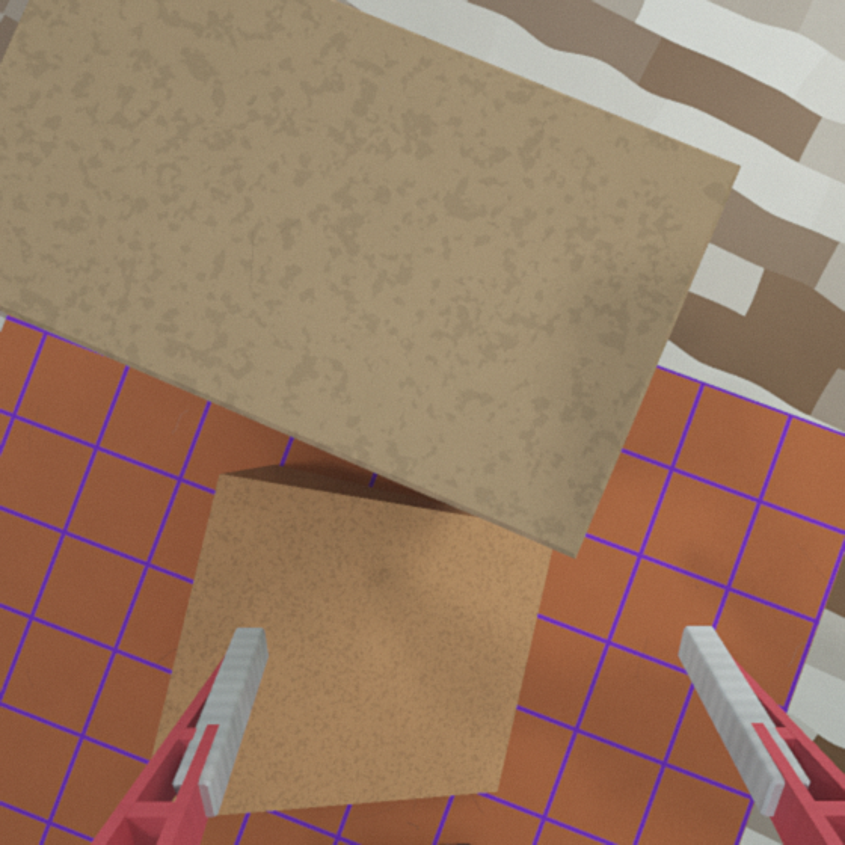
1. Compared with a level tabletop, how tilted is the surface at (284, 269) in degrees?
0
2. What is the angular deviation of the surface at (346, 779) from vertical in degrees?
62
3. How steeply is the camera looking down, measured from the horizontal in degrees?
88
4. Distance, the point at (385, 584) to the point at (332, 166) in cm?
14.5
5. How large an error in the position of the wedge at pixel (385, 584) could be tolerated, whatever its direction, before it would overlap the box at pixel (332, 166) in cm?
1.3
